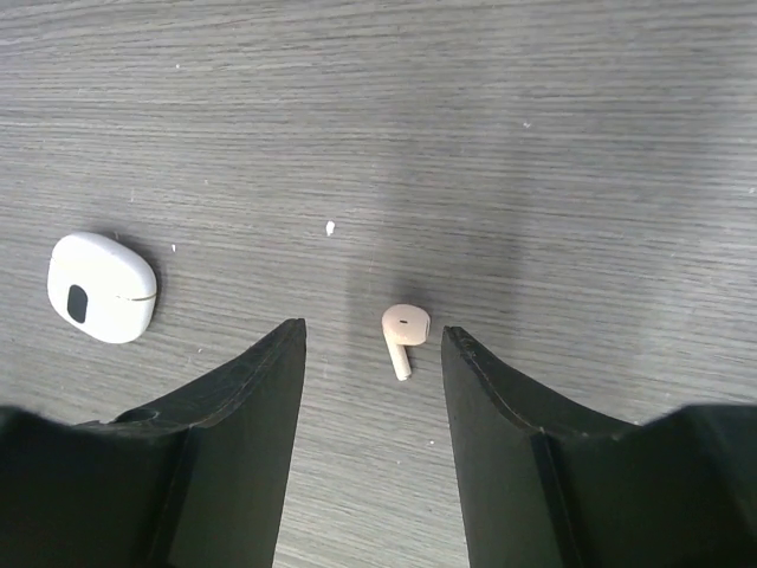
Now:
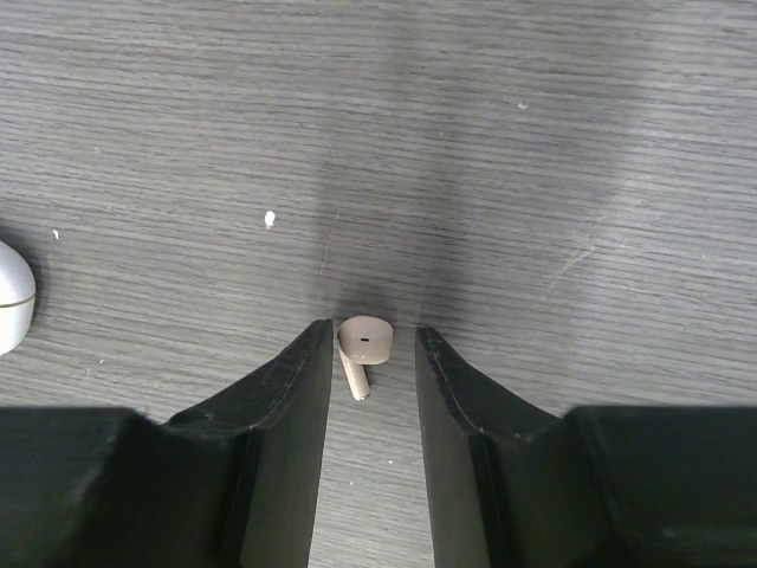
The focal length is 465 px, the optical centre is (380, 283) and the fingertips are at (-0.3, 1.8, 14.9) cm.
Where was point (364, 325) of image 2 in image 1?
[403, 311]
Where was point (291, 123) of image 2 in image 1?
[346, 152]
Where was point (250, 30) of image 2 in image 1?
[316, 85]
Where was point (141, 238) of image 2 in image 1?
[234, 248]
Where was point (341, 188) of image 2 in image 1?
[385, 200]
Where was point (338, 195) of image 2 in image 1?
[383, 206]
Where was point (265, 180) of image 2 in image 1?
[327, 197]
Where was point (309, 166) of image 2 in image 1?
[360, 184]
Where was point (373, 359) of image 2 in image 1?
[412, 340]
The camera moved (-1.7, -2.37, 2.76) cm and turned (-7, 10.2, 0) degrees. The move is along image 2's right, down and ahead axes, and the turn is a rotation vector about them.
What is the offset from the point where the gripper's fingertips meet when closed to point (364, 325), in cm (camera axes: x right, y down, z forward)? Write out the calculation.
Same point in image 1: (403, 311)
Lens distortion: small
Without the rotation = (403, 311) rotated by (7, -10.2, 0) degrees = (320, 254)
Disparity in y = 254 - 325 = -71 px
Pixels from centre = 254 - 283 = -29 px
Depth = (focal length * move down - pixels from centre * move ahead) / disparity = (465 * (-2.37) - (-29) * 2.76) / (-71) = (-1102.05 - (-80.04)) / (-71) = -1022.01 / (-71) = 14.4 cm
Right of the camera = (x - centre x) * depth / focal length = (364 - 380) * 14.4 / 465 = -0.5 cm
Down from the camera = (y - centre y) * depth / focal length = (325 - 283) * 14.4 / 465 = 1.3 cm
Offset = (right, down, depth) - fingertips = (-0.5, 1.3, 14.4) - (-0.3, 1.8, 14.9) = (-0.2, -0.5, -0.5) cm
Is that point where the fingertips would close? yes
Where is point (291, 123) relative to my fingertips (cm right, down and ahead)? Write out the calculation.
Same point in image 1: (346, 152)
Lens distortion: small
Without the rotation = (346, 152) rotated by (7, -10.2, 0) degrees = (257, 83)
Disparity in y = 83 - 123 = -40 px
Pixels from centre = 83 - 283 = -200 px
Depth = (focal length * move down - pixels from centre * move ahead) / disparity = (465 * (-2.37) - (-200) * 2.76) / (-40) = (-1102.05 - (-552)) / (-40) = -550.05 / (-40) = 13.8 cm
Right of the camera = (x - centre x) * depth / focal length = (291 - 380) * 13.8 / 465 = -2.6 cm
Down from the camera = (y - centre y) * depth / focal length = (123 - 283) * 13.8 / 465 = -4.7 cm
Offset = (right, down, depth) - fingertips = (-2.6, -4.7, 13.8) - (-0.3, 1.8, 14.9) = (-2.3, -6.5, -1.1) cm
Is that point where the fingertips would close? no
